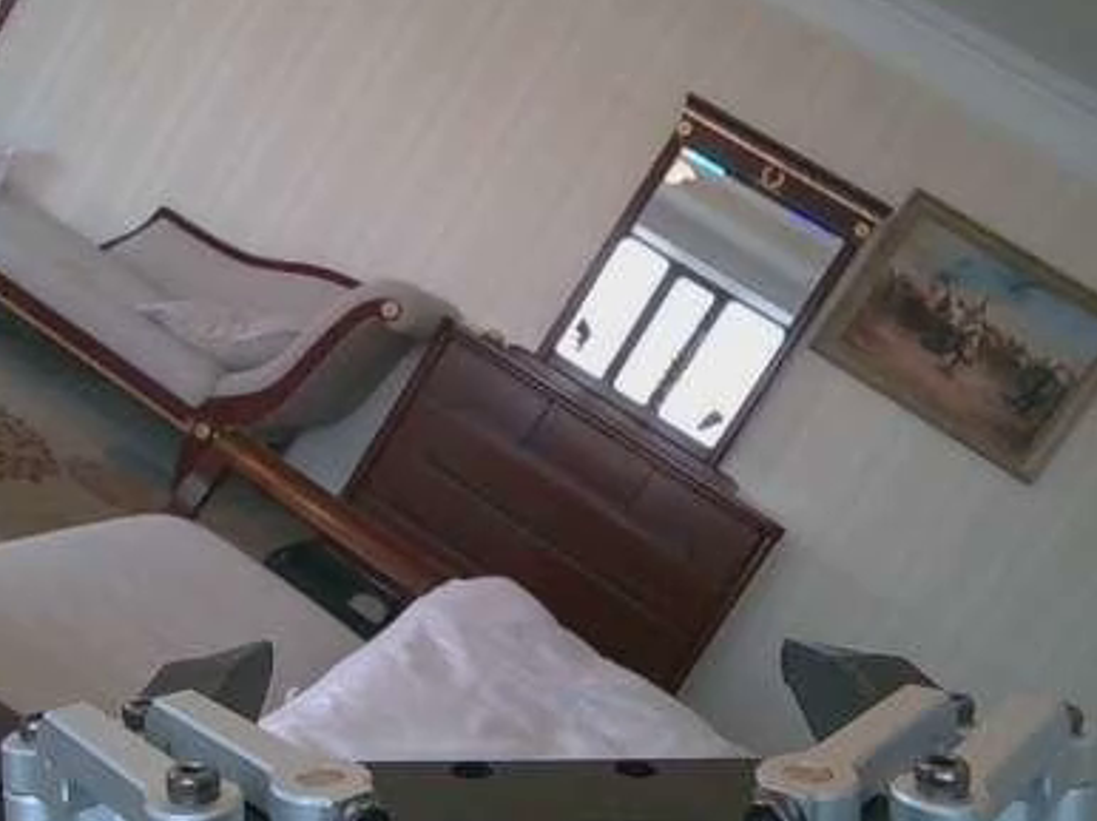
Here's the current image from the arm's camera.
1. How much is the width of the framed painting?
2.6 feet
2. Please give distance of the chaise seen at (279, 348) from the dark wooden dresser seen at (501, 464).
2.3 feet
3. What depth would a depth sensor at the camera report for the chaise seen at (279, 348)?
10.4 feet
